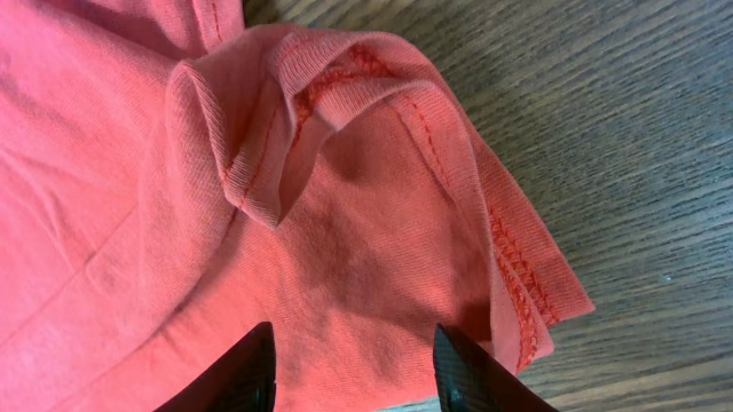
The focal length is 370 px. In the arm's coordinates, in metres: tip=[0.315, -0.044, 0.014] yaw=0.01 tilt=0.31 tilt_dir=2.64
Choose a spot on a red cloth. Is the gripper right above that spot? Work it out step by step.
Red cloth: at (255, 179)
Spot straight below the gripper: (383, 296)
Offset right in the image ≈ -0.030 m
Offset up in the image ≈ 0.040 m
Image right, in the arm's axes = (cos(yaw), sin(yaw)) = (cos(0.01), sin(0.01)) = (1.000, 0.010)
Image up, in the arm's axes = (-sin(yaw), cos(yaw)) = (-0.010, 1.000)
Move = offset right · image right + offset up · image up = -0.030 · (1.000, 0.010) + 0.040 · (-0.010, 1.000) = (-0.030, 0.040) m
Target = tip + move = (0.315, -0.044) + (-0.030, 0.040) = (0.285, -0.004) m
Length of the move = √((-0.030)² + 0.040²) = 0.050 m
Lined up (within 0.02 m)? 0.050 ≥ 0.02, so no
